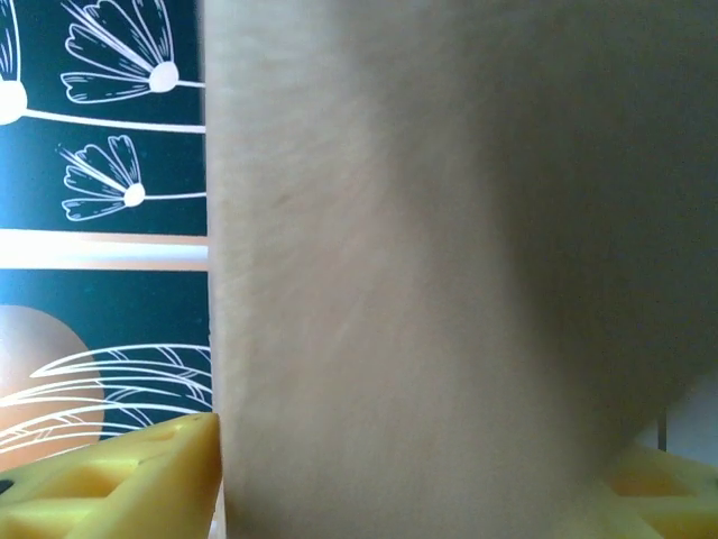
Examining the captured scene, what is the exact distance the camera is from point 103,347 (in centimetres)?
51.8

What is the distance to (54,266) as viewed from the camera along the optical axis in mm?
500

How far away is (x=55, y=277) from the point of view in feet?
1.643

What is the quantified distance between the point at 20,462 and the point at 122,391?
4.87 inches

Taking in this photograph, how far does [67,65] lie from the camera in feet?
1.652

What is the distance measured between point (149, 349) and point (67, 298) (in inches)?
4.23

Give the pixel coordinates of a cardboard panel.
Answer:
(426, 281)

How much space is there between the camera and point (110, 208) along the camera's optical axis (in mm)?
519

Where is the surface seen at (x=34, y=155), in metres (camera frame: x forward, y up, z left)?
(0.493, 0.131, 0.362)

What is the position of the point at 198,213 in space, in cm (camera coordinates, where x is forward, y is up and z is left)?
(55.2, 7.3, 19.8)

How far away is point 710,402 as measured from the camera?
0.190 metres

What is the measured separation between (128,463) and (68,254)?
1.728 feet

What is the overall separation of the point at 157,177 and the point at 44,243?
14.4 centimetres

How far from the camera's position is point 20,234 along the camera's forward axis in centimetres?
48.9

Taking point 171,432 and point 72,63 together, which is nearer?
point 171,432

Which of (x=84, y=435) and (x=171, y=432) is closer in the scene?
(x=171, y=432)

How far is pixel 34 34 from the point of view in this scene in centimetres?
49.2
